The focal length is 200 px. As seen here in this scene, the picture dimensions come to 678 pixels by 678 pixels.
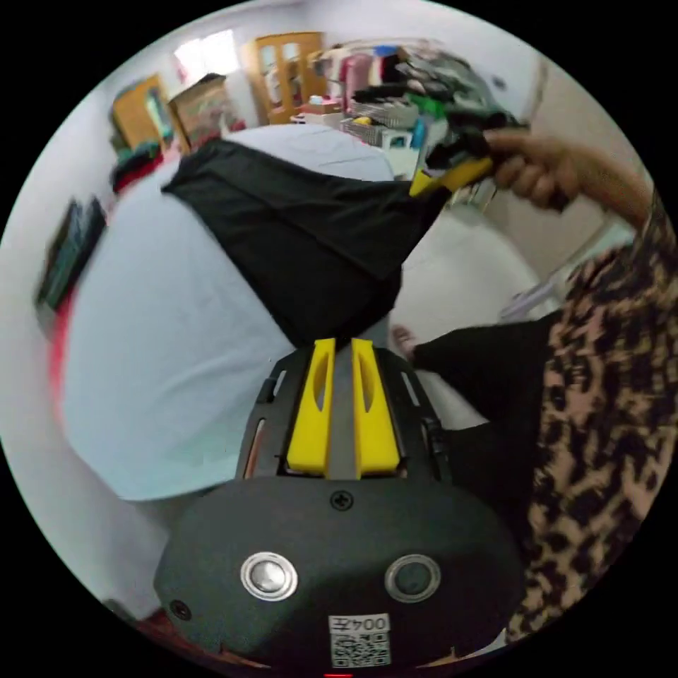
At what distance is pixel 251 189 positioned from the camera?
0.23m

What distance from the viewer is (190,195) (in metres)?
0.23

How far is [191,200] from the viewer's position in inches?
8.74

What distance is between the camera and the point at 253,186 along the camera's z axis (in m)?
0.23
